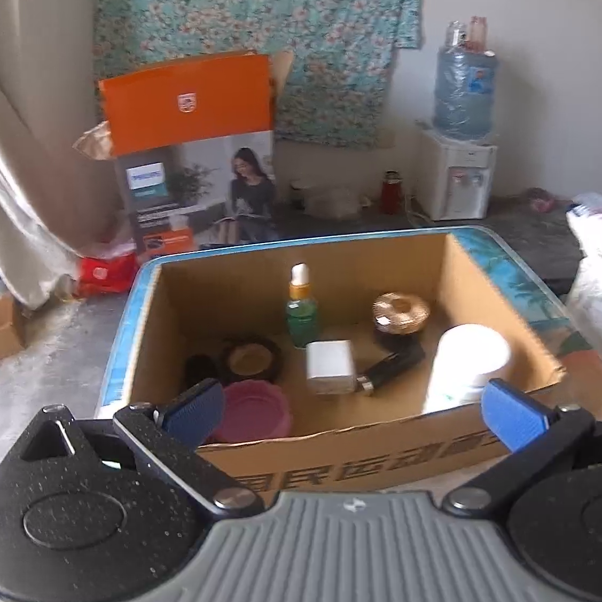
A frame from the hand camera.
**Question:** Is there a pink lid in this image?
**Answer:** Yep.

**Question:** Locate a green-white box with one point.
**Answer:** Not in view.

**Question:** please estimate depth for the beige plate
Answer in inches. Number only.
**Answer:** Not found.

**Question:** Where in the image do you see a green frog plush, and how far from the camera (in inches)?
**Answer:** Not found.

